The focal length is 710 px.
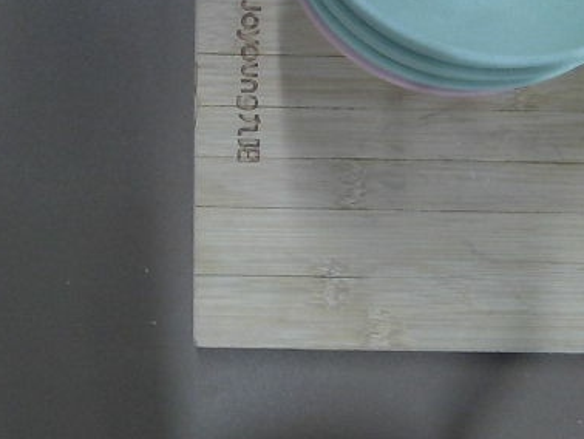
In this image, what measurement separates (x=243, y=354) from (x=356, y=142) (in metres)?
0.112

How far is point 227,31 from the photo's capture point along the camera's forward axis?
1.017 ft

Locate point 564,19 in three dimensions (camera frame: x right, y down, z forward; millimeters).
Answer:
(88, -65, 234)

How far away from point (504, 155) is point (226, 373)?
0.161 meters

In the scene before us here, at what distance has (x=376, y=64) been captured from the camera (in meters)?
0.241

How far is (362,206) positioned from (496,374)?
103mm

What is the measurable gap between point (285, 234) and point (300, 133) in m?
0.045

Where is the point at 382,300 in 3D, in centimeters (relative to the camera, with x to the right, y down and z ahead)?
(4.1, 3.6, 32.5)

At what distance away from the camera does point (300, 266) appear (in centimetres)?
32.2

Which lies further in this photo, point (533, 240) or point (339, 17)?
point (533, 240)

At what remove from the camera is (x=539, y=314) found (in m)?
0.328

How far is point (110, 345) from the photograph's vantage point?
0.335 meters

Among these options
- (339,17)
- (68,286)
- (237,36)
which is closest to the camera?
(339,17)

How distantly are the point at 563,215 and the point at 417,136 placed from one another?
7.4 cm

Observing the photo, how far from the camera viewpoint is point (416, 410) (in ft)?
1.121

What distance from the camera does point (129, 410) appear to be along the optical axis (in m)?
0.338

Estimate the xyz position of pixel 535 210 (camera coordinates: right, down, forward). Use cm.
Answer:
(10.8, -0.4, 32.4)

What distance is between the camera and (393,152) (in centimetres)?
31.9

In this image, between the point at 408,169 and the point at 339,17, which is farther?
the point at 408,169

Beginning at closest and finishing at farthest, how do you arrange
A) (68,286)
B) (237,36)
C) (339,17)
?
1. (339,17)
2. (237,36)
3. (68,286)

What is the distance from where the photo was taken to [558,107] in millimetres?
320

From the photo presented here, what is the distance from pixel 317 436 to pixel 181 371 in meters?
0.071
